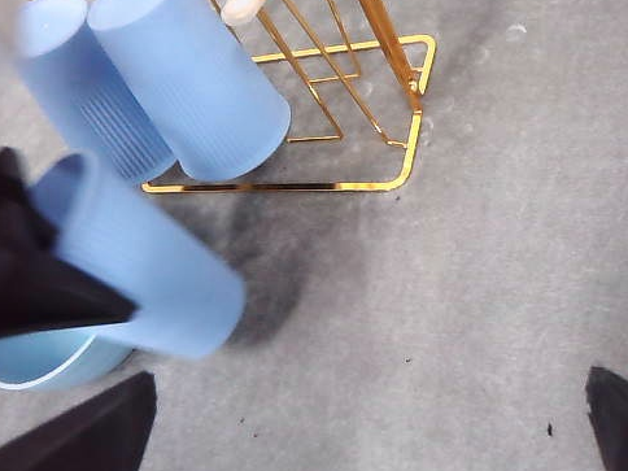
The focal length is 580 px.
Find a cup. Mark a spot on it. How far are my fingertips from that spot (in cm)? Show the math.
Where the fingertips would meet: at (375, 389), depth ≈ 12.3 cm
Cup: at (209, 100), depth ≈ 33.5 cm
Ahead = object depth − fingertip depth = 33.5 − 12.3 = 21.2 cm
Right of the fingertips ≈ -9.3 cm
Down from the fingertips ≈ -11.4 cm
Total distance = √(ahead² + right² + down²) = √(21.2² + (-9.3)² + (-11.4)²) = 25.8 cm
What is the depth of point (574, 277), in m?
0.302
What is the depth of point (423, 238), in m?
0.347
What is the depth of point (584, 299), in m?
0.294
